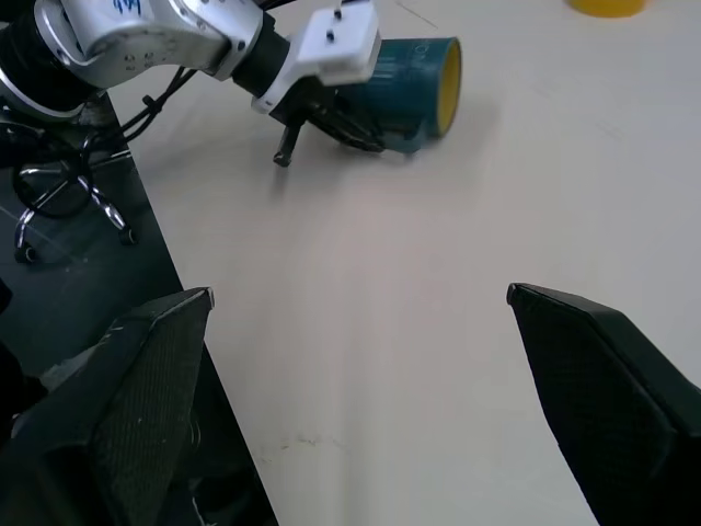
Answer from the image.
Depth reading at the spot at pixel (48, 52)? 28.6 cm
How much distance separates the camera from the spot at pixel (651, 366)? 6.4 cm
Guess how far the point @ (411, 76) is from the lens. 34.1 cm
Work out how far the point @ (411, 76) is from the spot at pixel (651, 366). 32.1 cm
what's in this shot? A robot arm reaches over a table beside a dark teal cup-like object with a yellow inside, with two black gripper fingers in the foreground.
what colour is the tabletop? The tabletop is white.
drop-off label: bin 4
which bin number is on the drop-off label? The drop-off label says bin 4.
